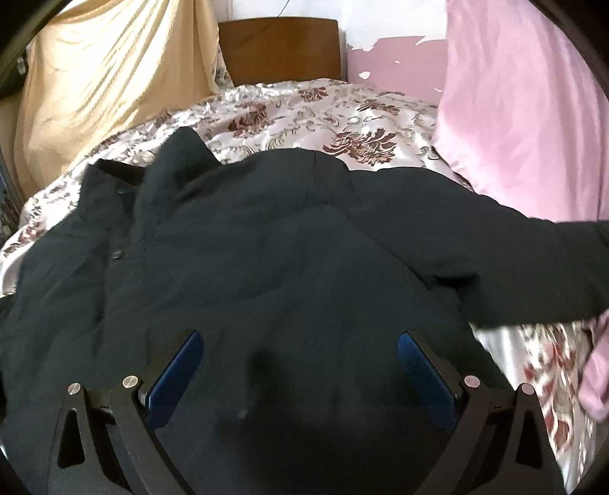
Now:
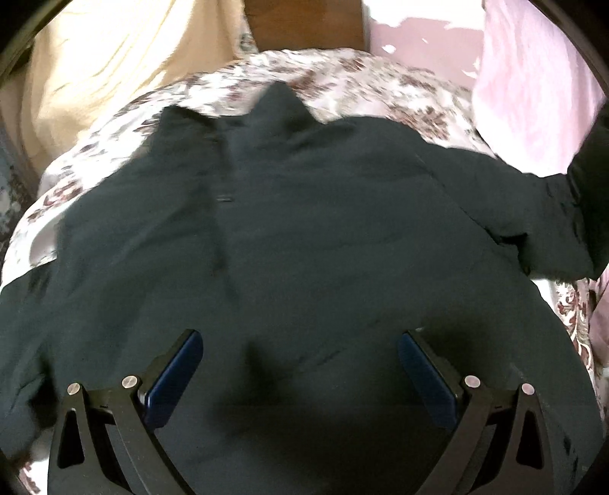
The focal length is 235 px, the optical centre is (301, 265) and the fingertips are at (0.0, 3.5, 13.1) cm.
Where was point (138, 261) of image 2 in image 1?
[53, 305]
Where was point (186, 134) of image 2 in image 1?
[104, 191]
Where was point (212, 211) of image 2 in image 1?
[106, 266]
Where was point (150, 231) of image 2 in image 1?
[62, 282]
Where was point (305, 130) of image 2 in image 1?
[198, 177]
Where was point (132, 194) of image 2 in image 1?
[61, 247]
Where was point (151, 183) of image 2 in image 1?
[73, 237]
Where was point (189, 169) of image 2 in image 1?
[101, 224]
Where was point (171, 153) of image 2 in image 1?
[91, 210]
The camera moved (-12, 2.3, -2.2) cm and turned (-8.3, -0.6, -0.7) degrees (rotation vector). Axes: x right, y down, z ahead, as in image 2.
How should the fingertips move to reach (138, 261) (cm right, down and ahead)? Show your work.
In image 1: (53, 305)
Lens distortion: too large to triangulate
Estimated depth ≈ 16.5 cm
Right of the camera ≈ -13.8 cm
Down from the camera ≈ -0.4 cm
Offset = (right, down, depth) - fingertips = (-13.8, -0.4, 16.5) - (0.0, 3.5, 13.1) = (-13.8, -3.9, 3.4) cm
Between the fingers? no
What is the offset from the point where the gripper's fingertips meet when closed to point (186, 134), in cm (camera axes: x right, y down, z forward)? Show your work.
In image 1: (104, 191)
Lens distortion: too large to triangulate
Estimated depth ≈ 22.6 cm
Right of the camera ≈ -13.8 cm
Down from the camera ≈ -15.6 cm
Offset = (right, down, depth) - fingertips = (-13.8, -15.6, 22.6) - (0.0, 3.5, 13.1) = (-13.8, -19.1, 9.5) cm
Between the fingers? no
